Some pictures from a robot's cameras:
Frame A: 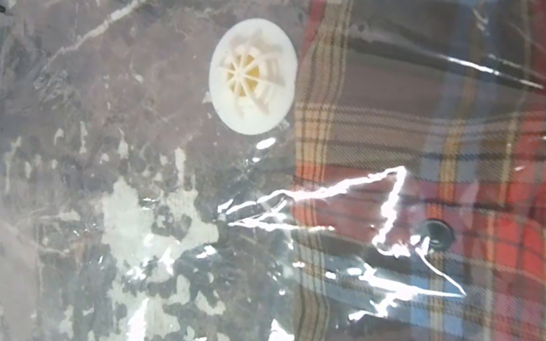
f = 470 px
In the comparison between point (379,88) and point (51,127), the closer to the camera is point (379,88).
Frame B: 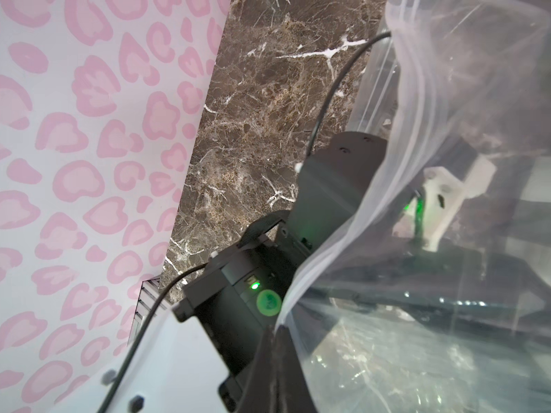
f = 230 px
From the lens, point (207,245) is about 458 mm away.
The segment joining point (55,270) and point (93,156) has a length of 201 mm.
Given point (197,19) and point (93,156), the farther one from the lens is point (197,19).
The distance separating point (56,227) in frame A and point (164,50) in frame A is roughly 144 mm.
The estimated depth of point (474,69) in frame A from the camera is 152 mm.
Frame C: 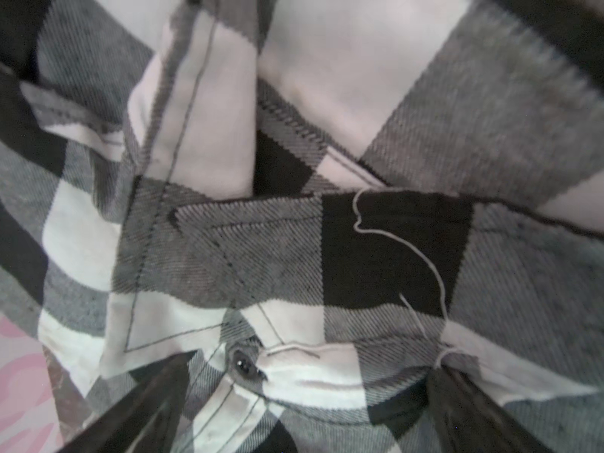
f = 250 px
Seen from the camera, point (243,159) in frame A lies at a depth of 255 mm.
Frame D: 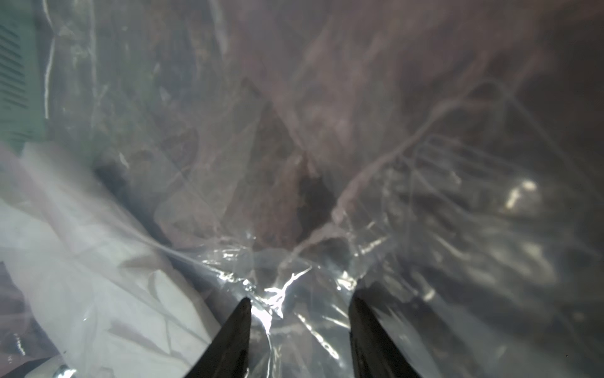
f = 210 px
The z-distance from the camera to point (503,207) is 59 mm.
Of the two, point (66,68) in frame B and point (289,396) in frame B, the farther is point (66,68) in frame B.
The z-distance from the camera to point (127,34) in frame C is 83 mm.
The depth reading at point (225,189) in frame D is 102 mm.
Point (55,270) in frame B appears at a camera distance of 404 mm.
